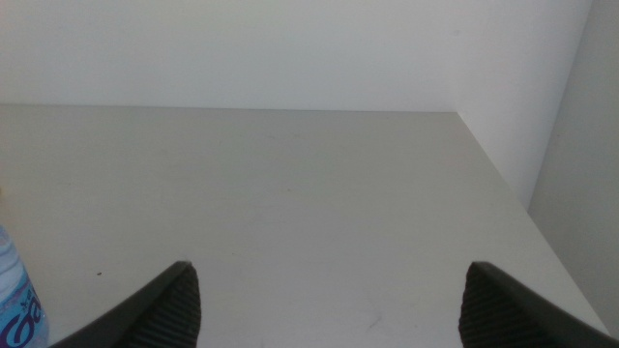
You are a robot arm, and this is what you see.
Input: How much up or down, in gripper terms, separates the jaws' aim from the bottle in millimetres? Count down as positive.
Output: +95
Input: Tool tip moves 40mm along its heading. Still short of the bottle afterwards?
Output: Yes
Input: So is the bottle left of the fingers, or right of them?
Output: left
